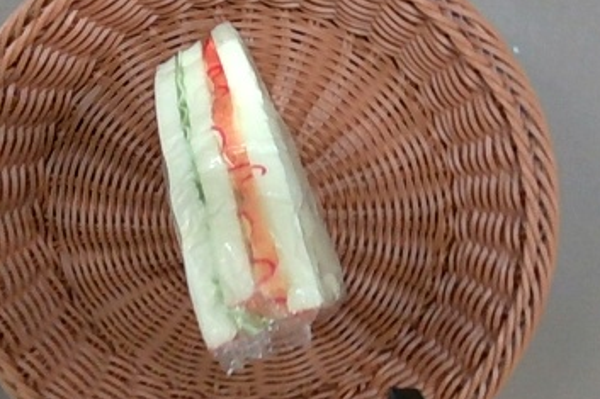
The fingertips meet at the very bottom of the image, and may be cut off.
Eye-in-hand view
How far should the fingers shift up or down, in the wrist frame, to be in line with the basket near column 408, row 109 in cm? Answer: 6.2 cm up in the tool frame.
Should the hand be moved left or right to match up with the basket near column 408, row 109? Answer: My answer: right.
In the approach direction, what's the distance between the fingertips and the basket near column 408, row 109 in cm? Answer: 18.4 cm from the fingertips.
